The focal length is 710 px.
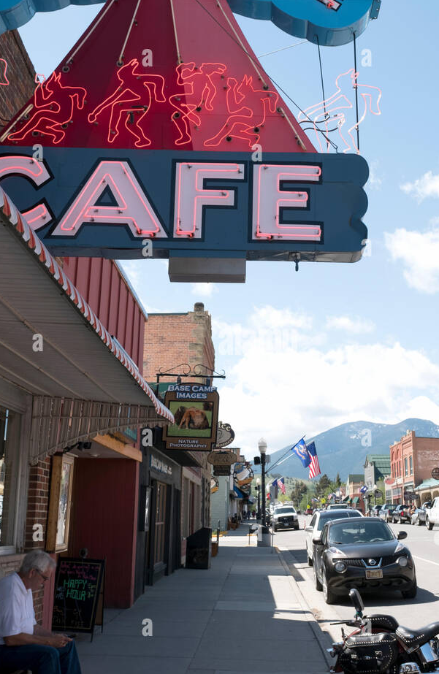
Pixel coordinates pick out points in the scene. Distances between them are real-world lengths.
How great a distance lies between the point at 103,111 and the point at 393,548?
9.04 meters

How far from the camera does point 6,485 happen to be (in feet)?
23.5

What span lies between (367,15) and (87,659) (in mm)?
7745

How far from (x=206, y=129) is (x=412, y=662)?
17.7ft

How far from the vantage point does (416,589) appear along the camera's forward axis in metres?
12.9

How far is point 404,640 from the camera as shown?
20.3 feet

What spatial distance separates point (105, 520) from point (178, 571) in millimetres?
7836

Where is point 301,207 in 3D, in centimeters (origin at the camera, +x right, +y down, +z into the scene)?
(73, -115, 636)

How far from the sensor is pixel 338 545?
1272 cm

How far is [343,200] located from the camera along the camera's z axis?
638 cm

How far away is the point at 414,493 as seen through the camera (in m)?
75.1

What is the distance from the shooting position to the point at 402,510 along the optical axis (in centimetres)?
4978

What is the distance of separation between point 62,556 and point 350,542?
530 cm

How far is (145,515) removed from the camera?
13723 mm

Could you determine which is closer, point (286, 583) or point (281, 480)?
point (286, 583)

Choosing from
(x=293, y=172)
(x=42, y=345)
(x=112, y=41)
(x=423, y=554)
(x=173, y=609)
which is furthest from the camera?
(x=423, y=554)

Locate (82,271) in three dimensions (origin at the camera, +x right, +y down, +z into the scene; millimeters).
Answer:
(-1813, -867, 9576)

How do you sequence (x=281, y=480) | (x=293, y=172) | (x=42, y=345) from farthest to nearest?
1. (x=281, y=480)
2. (x=293, y=172)
3. (x=42, y=345)

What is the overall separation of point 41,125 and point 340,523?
31.7 ft

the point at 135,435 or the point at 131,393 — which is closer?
the point at 131,393

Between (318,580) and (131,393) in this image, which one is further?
(318,580)

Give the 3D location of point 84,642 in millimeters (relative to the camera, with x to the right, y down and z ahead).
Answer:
(-1759, 3982, 9073)

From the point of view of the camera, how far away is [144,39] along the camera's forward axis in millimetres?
7736
